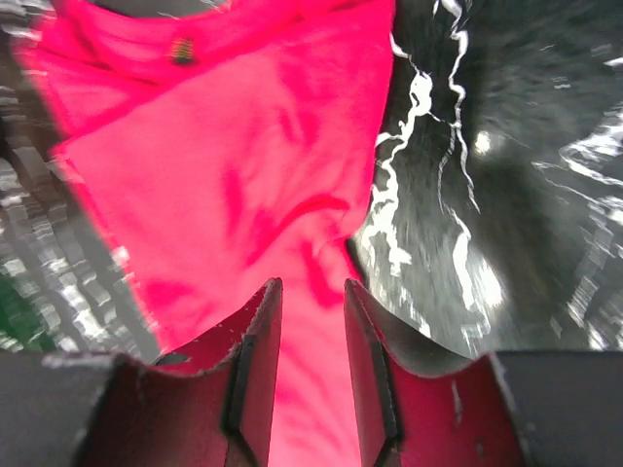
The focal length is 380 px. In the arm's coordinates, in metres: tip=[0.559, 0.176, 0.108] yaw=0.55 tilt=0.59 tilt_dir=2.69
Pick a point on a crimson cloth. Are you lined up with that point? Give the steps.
Crimson cloth: pixel (244, 175)
Where the gripper would land: (365, 214)
Offset right in the picture ≈ -0.071 m
Offset up in the picture ≈ 0.022 m
Picture right, in the arm's axes = (cos(yaw), sin(yaw)) = (cos(0.55), sin(0.55)) = (0.853, 0.523)
Picture up, in the arm's axes = (-sin(yaw), cos(yaw)) = (-0.523, 0.853)
Move = offset right · picture right + offset up · picture up = -0.071 · (0.853, 0.523) + 0.022 · (-0.523, 0.853) = (-0.072, -0.018) m
New position = tip + move = (0.559, 0.176) + (-0.072, -0.018) = (0.487, 0.158) m
Length of the move = √((-0.072)² + (-0.018)²) = 0.074 m
Lined up (within 0.02 m)? 0.074 ≥ 0.02, so no
